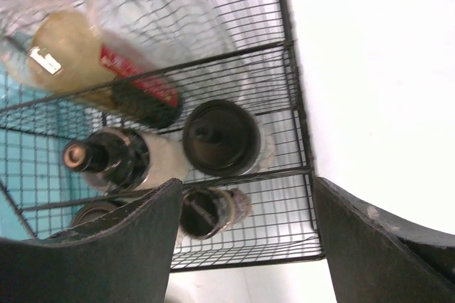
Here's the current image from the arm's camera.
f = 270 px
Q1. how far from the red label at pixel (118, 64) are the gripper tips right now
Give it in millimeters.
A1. approx. 148mm

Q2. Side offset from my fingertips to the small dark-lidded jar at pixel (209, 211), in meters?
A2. left: 0.030m

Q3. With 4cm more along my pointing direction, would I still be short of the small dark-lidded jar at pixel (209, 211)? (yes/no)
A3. no

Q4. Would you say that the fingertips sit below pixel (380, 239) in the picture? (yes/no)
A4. no

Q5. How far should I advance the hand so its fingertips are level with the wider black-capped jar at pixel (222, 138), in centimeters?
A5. approx. 5.8cm

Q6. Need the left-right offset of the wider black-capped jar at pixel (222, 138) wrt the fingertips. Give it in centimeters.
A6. left: 2.0cm

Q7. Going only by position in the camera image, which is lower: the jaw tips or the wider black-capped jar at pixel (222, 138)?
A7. the jaw tips

